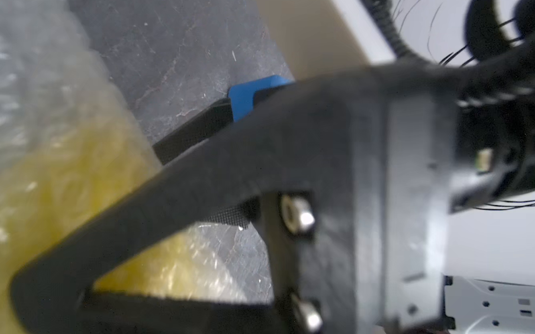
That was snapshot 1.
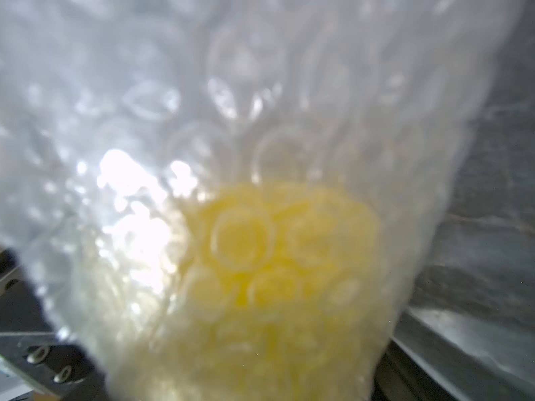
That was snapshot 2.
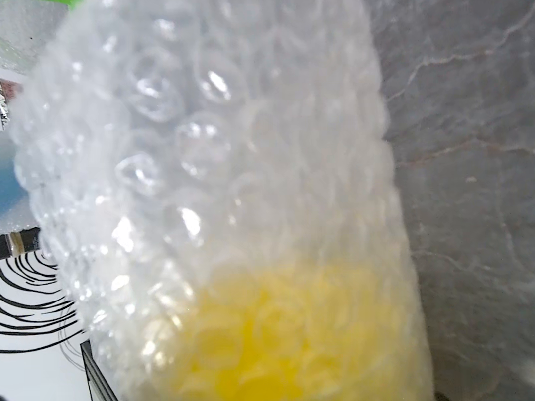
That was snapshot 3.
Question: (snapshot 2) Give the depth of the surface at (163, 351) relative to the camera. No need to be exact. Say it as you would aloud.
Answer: Sixty-one millimetres

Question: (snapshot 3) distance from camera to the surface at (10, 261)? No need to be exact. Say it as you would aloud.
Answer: Five hundred seventy-five millimetres

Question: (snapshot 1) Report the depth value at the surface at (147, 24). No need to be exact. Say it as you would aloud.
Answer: One hundred seventy-nine millimetres

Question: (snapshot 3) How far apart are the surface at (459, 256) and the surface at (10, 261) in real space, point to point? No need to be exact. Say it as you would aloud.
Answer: Six hundred eighty-six millimetres

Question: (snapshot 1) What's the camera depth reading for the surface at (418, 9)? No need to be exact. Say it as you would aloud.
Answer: Five hundred thirty-five millimetres

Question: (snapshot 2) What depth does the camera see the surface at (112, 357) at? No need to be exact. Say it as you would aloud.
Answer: Sixty-nine millimetres

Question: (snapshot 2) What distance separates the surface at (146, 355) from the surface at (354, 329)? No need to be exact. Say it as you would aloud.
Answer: Sixty-one millimetres

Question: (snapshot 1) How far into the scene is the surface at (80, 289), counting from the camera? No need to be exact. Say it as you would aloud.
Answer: Fifty-five millimetres

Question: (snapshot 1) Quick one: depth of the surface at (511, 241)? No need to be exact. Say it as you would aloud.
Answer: Five hundred eighty-two millimetres

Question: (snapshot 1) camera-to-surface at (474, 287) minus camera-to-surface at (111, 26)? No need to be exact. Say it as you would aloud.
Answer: Two hundred one millimetres

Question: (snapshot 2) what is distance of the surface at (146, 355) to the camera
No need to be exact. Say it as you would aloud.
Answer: Sixty-one millimetres

